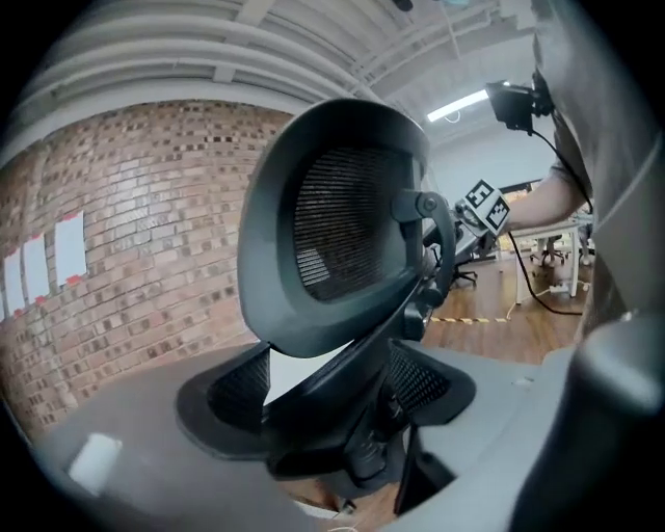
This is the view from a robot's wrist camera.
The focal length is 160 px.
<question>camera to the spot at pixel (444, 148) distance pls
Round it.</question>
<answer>210cm</answer>
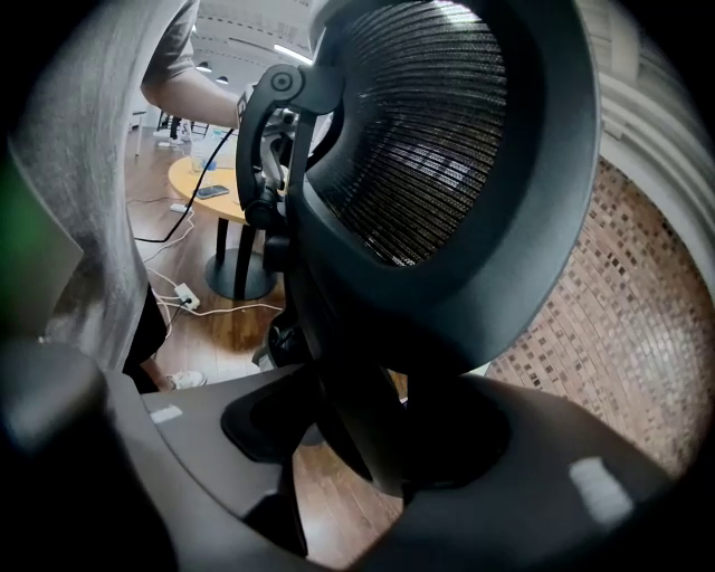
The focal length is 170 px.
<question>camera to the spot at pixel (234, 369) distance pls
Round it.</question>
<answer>72cm</answer>
